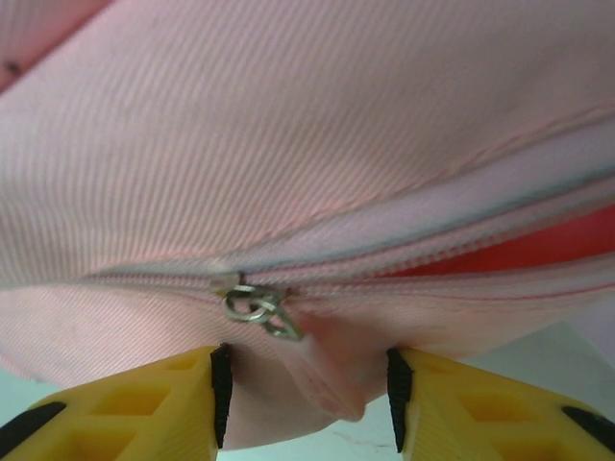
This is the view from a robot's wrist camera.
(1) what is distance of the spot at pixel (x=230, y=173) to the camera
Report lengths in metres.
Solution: 0.065 m
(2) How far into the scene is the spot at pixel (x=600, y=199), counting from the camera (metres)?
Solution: 0.071 m
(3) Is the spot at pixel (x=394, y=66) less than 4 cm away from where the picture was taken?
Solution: nope
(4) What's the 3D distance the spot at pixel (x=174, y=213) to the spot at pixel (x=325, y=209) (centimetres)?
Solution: 2.8 cm
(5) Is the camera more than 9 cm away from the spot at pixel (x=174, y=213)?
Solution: nope
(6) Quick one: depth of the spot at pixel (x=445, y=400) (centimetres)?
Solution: 6.6 cm
